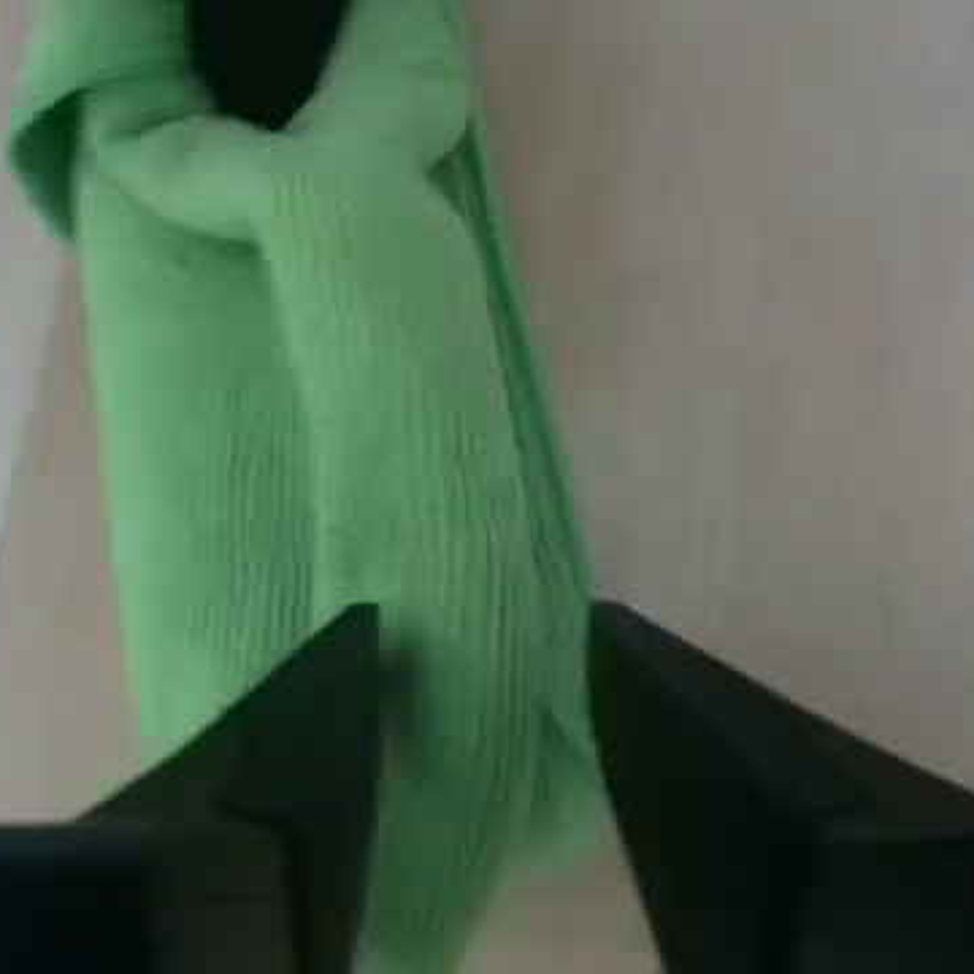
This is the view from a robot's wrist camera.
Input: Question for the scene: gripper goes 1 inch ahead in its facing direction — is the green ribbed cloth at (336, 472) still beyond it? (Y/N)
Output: N
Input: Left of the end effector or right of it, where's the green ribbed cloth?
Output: left
